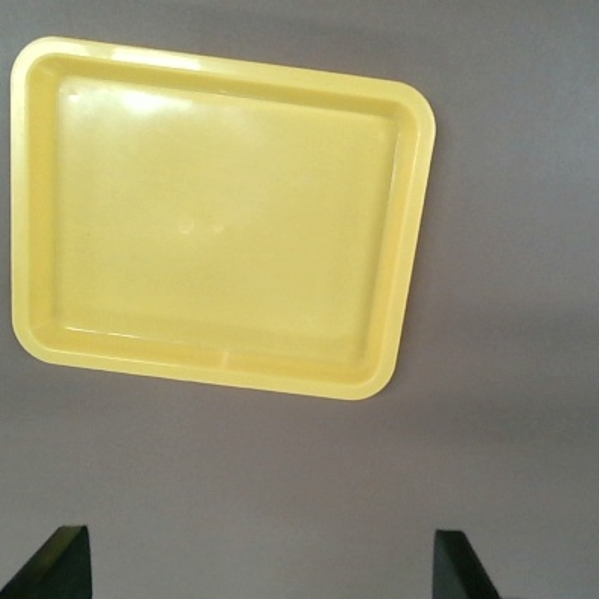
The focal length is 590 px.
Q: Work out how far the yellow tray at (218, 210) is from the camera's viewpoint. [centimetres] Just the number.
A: 50.4
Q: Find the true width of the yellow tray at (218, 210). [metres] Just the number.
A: 0.334
